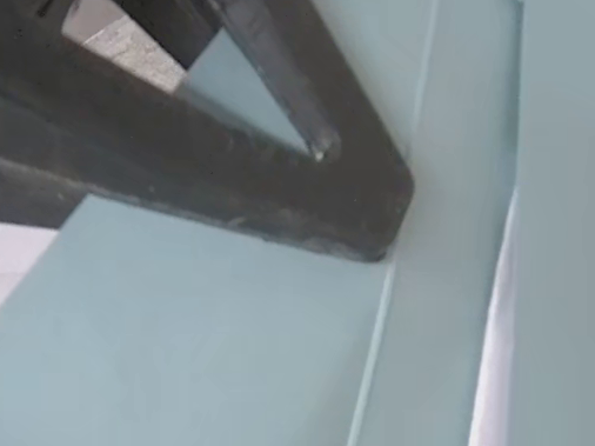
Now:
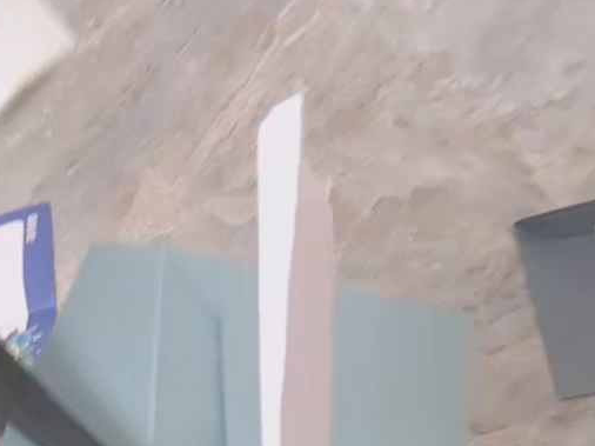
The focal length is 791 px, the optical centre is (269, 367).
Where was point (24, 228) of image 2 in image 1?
hidden
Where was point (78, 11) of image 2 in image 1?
out of view
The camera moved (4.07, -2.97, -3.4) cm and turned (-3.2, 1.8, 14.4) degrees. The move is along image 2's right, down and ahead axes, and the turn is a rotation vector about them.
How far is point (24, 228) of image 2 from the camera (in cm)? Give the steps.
Match in image 1: hidden, so can't triangulate
Depth: about 57.2 cm
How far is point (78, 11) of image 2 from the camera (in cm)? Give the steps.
Match in image 1: out of view, so can't triangulate
Depth: about 67.2 cm
